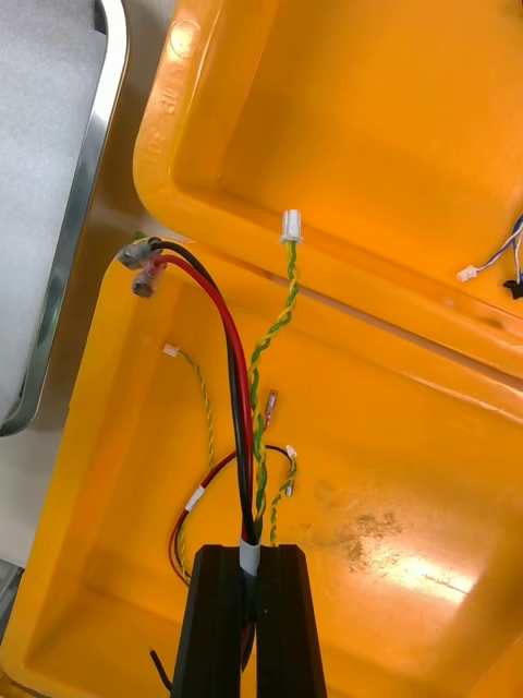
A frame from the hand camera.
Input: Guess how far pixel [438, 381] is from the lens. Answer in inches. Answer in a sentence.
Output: From where the picture was taken, pixel [438, 381] is about 7.0in away.
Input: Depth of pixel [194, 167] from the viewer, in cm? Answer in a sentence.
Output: Pixel [194, 167] is at a depth of 18.5cm.
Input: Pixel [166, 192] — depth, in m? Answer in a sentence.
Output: In this image, the depth of pixel [166, 192] is roughly 0.166m.
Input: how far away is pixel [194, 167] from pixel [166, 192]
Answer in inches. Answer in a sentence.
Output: The vector from pixel [166, 192] to pixel [194, 167] has a length of 1.1in.
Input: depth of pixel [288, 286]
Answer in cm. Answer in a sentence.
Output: From where the picture was taken, pixel [288, 286] is about 17.3cm away.
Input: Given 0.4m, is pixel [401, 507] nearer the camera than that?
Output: Yes.
